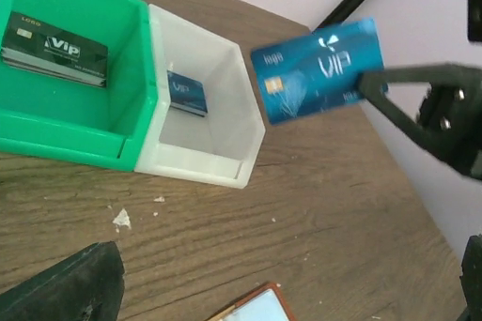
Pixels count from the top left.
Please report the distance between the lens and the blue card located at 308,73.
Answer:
24.4 centimeters
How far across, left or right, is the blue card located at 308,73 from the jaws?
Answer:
1.1 centimeters to the right
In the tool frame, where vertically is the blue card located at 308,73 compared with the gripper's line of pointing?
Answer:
0.2 centimeters up
